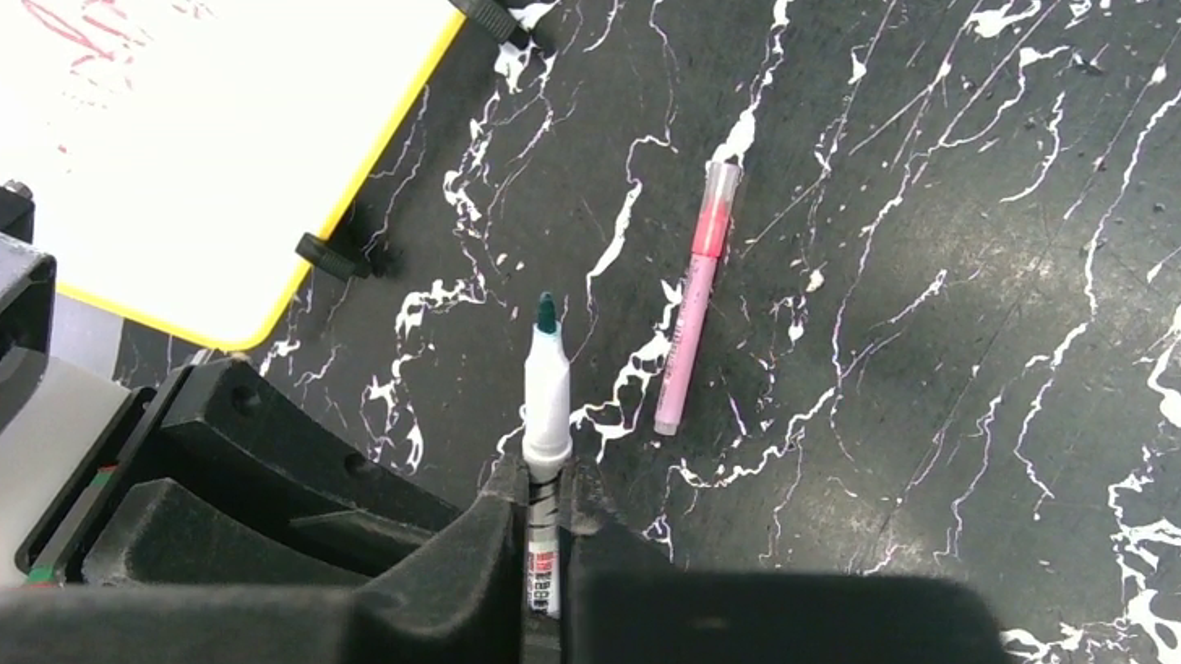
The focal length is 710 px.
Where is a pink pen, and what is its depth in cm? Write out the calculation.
Pixel: (721, 172)
Endpoints: (668, 436), (726, 162)
Size in pixels = sqrt((726 - 668)^2 + (436 - 162)^2) = 280 px
True size ≈ 12.0 cm
Distance from the camera = focal length * true size / size in pixels = 710 * 12.0 / 280 = 30.4 cm
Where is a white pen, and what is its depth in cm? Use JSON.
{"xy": [544, 367], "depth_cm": 12.8}
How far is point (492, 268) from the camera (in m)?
0.360
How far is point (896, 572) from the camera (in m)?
0.286
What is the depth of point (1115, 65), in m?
0.238
